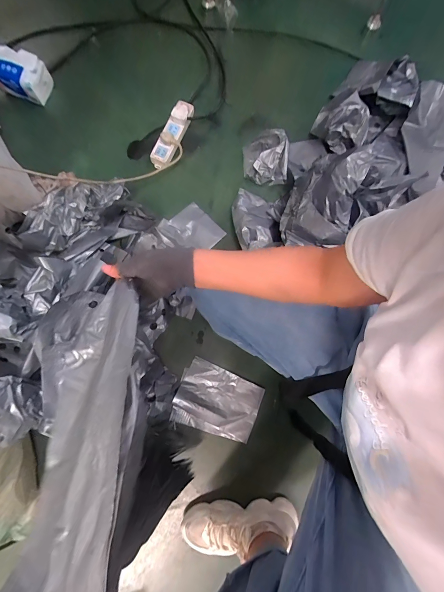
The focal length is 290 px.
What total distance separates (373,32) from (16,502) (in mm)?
1703

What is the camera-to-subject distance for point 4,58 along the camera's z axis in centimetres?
82.8

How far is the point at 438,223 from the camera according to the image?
240 millimetres

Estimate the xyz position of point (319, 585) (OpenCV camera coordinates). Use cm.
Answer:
(11.5, 34.1, 34.7)

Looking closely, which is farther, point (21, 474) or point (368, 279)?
point (21, 474)

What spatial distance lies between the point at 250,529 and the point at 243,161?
0.966 meters

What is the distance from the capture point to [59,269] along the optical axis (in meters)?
0.687

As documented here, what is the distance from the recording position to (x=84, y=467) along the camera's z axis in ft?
1.101

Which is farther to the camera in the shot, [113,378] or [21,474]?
[21,474]

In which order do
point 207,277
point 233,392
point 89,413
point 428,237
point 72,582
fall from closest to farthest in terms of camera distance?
point 428,237 < point 72,582 < point 89,413 < point 207,277 < point 233,392

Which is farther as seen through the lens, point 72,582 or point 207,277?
point 207,277

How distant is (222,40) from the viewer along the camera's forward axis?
98.8 centimetres

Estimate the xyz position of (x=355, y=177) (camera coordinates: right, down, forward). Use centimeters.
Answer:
(30.9, -27.4, 67.8)

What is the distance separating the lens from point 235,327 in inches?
23.18

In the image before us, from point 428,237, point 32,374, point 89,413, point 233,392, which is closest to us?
point 428,237

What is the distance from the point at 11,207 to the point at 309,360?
80.7cm

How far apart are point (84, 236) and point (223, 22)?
2.916ft

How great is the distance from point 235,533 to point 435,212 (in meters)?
0.712

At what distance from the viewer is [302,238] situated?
29.45 inches

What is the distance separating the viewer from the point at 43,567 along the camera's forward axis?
30.5cm

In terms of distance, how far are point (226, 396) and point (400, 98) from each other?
3.292 ft

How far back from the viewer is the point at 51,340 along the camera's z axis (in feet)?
1.970

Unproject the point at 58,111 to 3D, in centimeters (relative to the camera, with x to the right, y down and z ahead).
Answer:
(-52.4, -59.4, 94.5)
